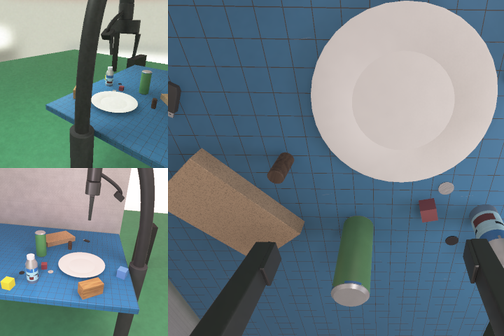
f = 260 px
The distance from the camera to the coin located at <446, 188> is 39.1 cm.
The bottle located at <497, 238> lies at a distance from the cylinder located at <280, 168> of about 32.0 cm.
A string stretched from the plate located at <404, 91> to the can located at <354, 263> would measure 24.4 cm.
The Euclidean distance from the coin located at <446, 188> to the spot at pixel <253, 192> measures 30.2 cm.
The estimated depth of the cylinder located at <280, 168> from the camera is 37.3 cm.
The plate located at <404, 91> is at a depth of 31.8 cm.
